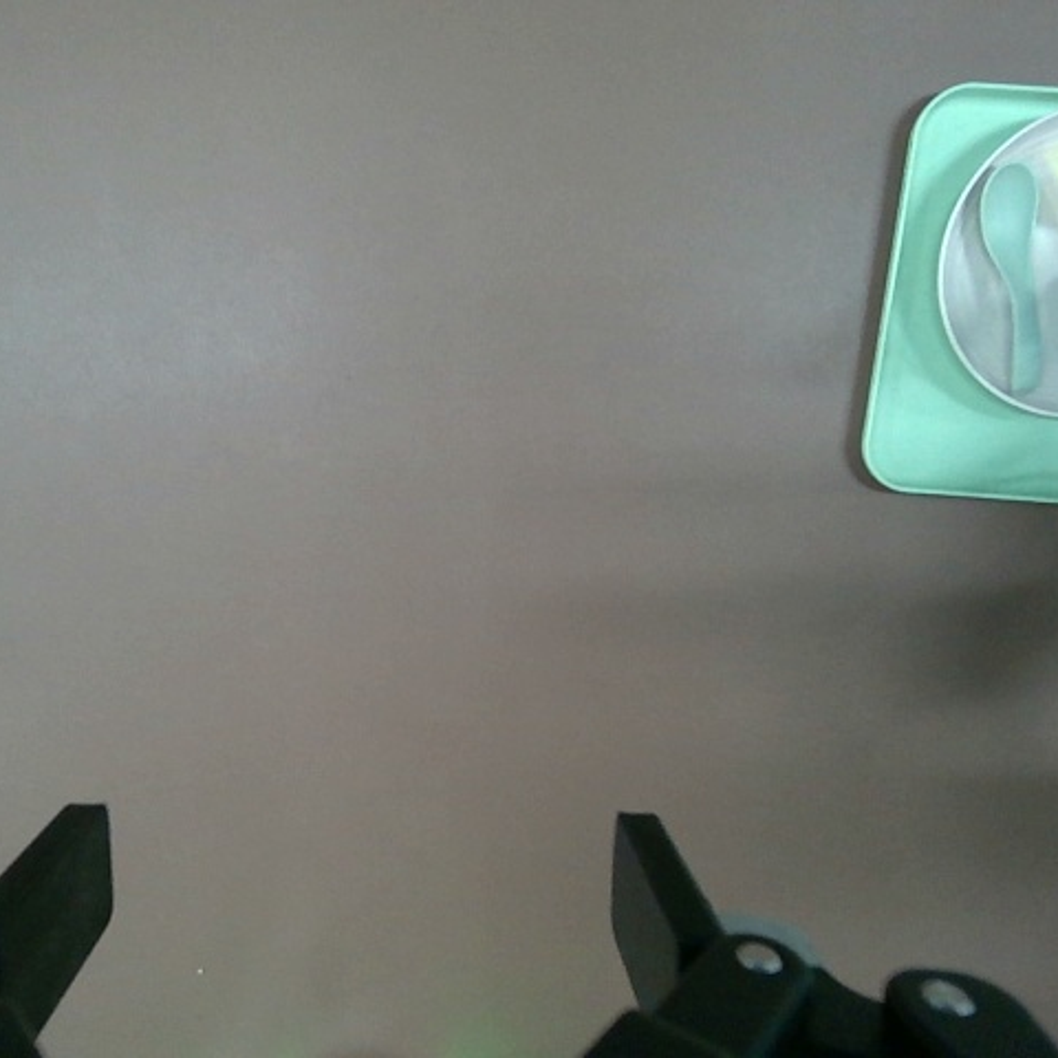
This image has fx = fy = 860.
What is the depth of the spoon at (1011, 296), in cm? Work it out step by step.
Physical span ~ 15.2 cm
Edges: (1008, 164), (1014, 393)
Span in the image = sqrt((1014 - 1008)**2 + (393 - 164)**2) = 229 px
Distance = focal length * physical span / span in the image = 860 * 15.2 / 229 = 57.1 cm
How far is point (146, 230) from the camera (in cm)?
58.9
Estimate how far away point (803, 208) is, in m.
0.576
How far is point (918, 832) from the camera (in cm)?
64.2
